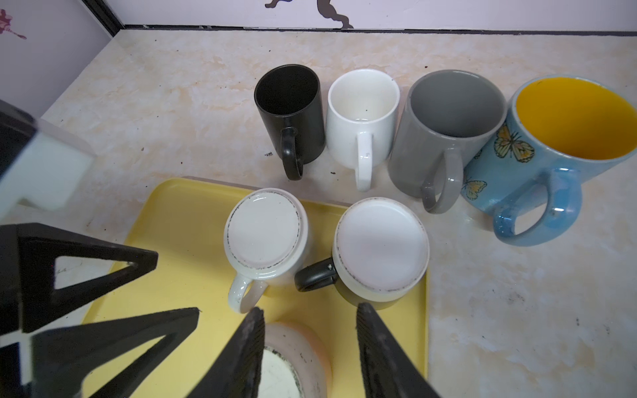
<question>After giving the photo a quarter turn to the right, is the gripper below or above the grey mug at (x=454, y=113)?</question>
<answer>above</answer>
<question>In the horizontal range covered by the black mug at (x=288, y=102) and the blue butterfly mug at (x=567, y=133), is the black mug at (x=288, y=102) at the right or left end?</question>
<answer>left</answer>
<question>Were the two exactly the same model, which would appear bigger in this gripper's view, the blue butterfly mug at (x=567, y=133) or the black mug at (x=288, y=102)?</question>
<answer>the blue butterfly mug</answer>
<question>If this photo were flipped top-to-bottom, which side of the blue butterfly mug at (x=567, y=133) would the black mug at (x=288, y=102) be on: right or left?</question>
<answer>left</answer>
